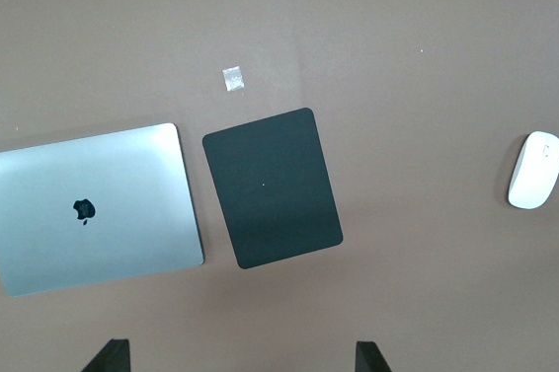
<question>Determine whether the white mouse at x=537, y=167 is wider than 0.1 metres.</question>
<answer>no</answer>
<question>How long is it, the white mouse at x=537, y=167 in m?</question>
<answer>0.11 metres</answer>
